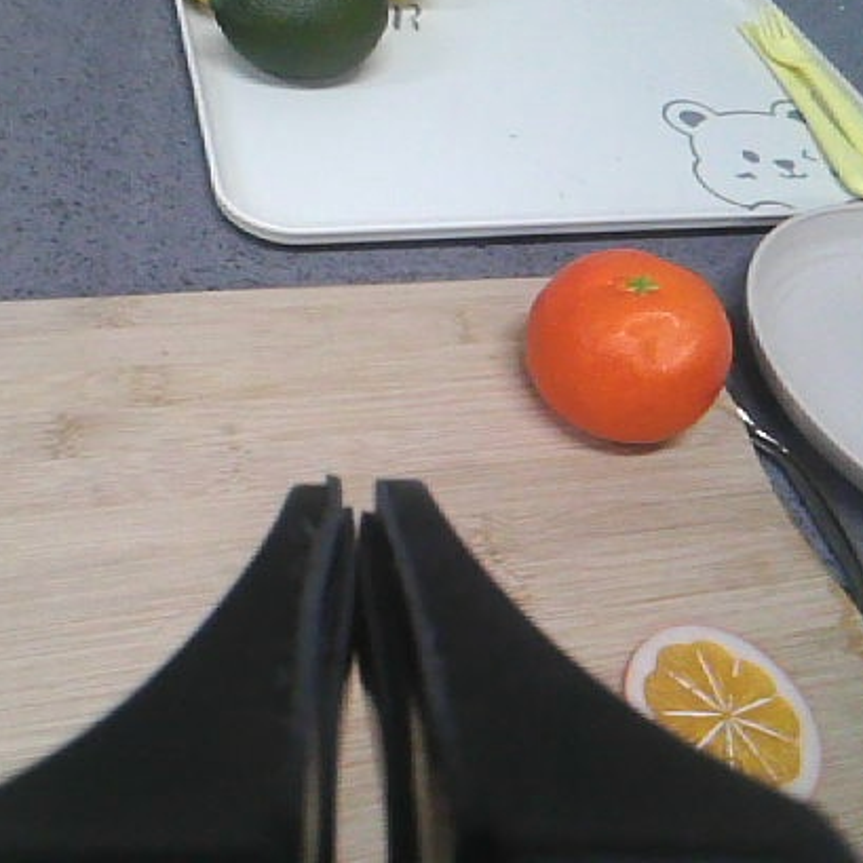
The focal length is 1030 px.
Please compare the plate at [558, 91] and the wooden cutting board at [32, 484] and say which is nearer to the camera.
The wooden cutting board is nearer.
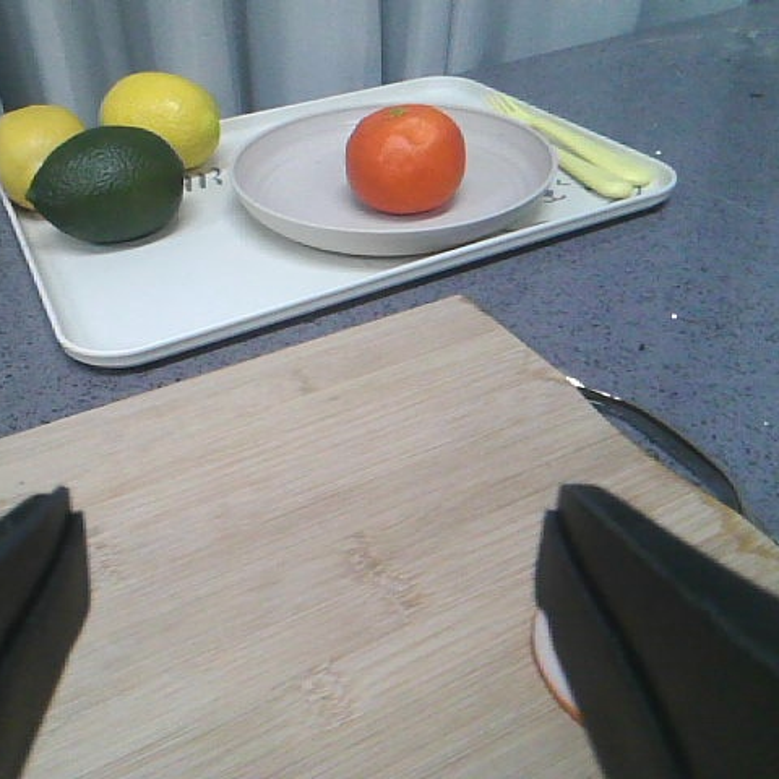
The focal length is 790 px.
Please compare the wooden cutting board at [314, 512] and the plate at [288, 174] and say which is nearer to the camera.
The wooden cutting board is nearer.
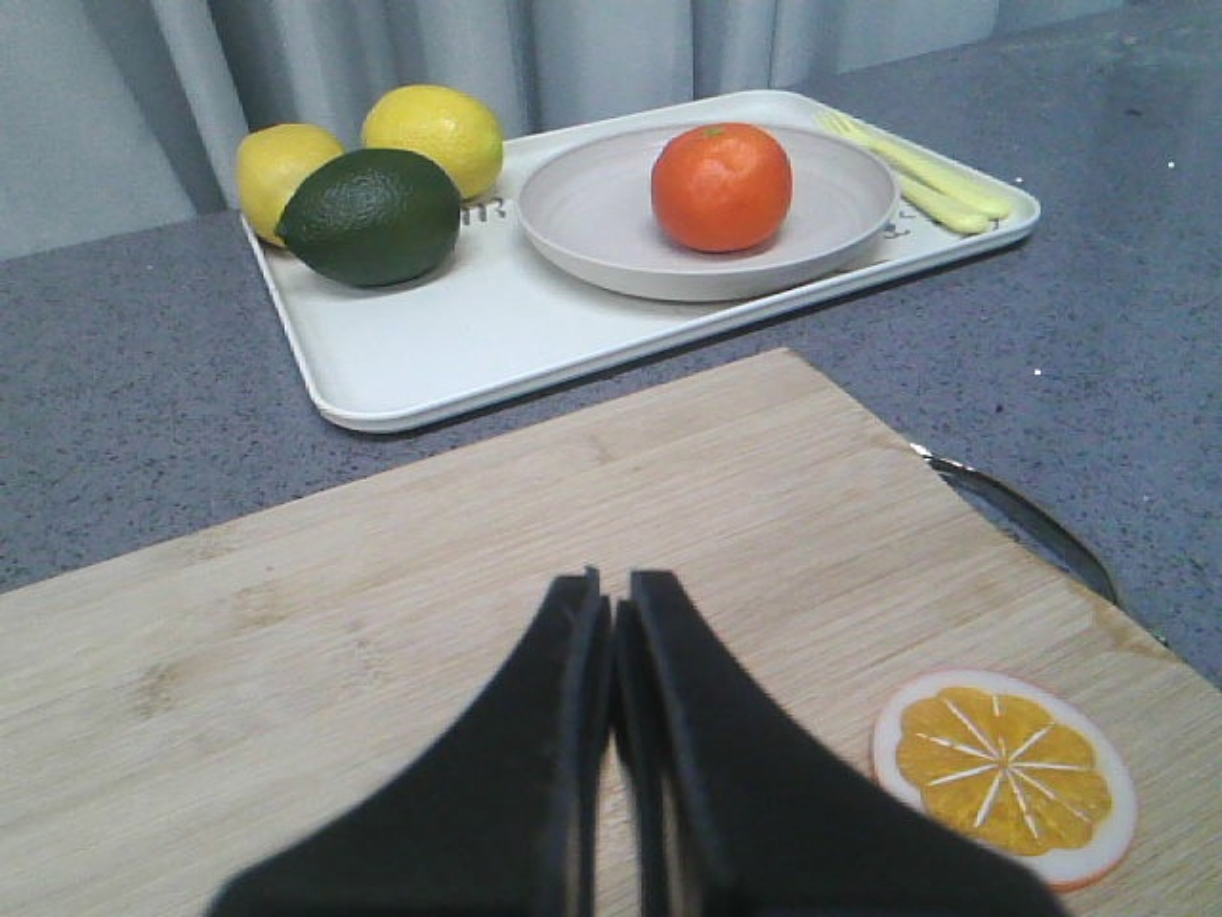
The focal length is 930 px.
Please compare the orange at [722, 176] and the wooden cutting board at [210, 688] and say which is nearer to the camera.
The wooden cutting board is nearer.
